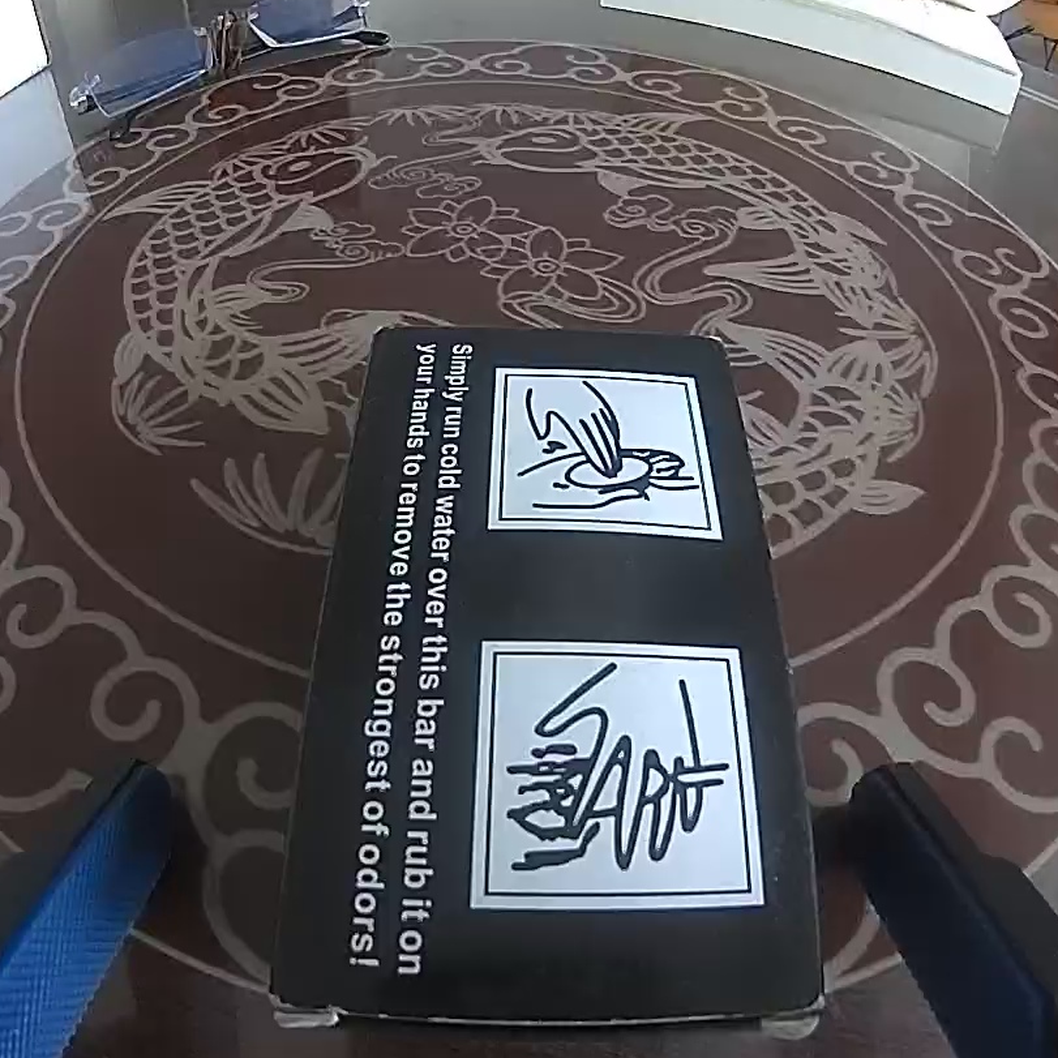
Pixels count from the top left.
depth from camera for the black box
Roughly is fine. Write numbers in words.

four inches

